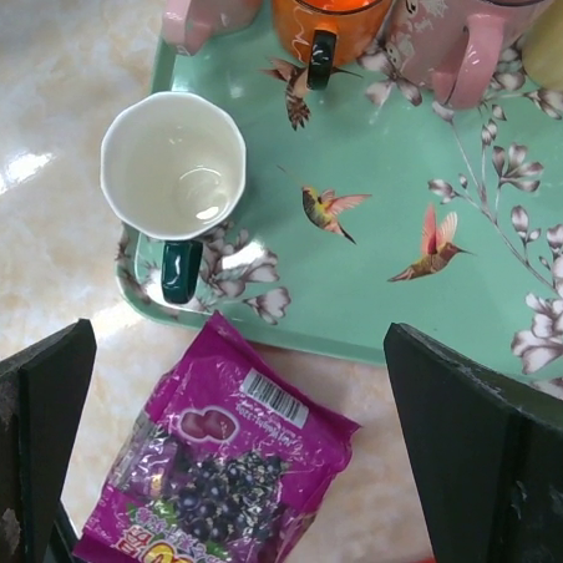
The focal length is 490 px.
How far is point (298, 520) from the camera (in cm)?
30.8
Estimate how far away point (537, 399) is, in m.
0.091
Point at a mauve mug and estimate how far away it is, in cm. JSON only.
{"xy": [461, 11], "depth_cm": 27.6}
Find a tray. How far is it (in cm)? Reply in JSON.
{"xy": [544, 298], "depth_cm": 37.1}
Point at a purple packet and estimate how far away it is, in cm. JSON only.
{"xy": [226, 466], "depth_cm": 31.4}
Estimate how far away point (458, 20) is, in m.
0.284
